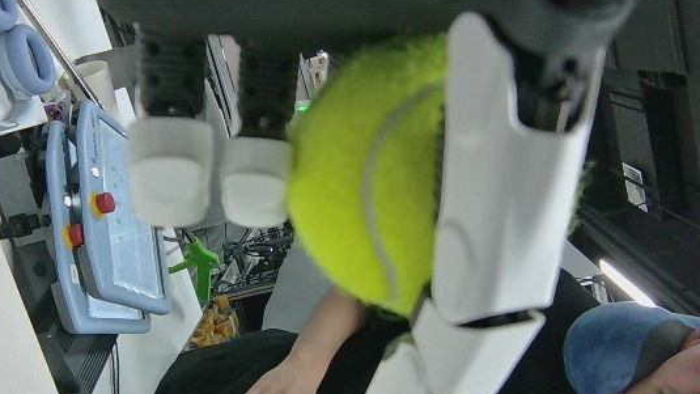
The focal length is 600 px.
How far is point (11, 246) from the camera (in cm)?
82.6
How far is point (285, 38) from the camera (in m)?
0.111
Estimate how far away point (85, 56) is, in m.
1.124
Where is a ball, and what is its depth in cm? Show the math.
Pixel: (373, 183)
Opposite edges: (356, 296), (372, 46)
Apparent size = sqrt((372 - 356)^2 + (296 - 46)^2) = 251 px
True size: about 5.2 cm
Depth = focal length * true size / apparent size = 600 * 5.2 / 251 = 12.4 cm
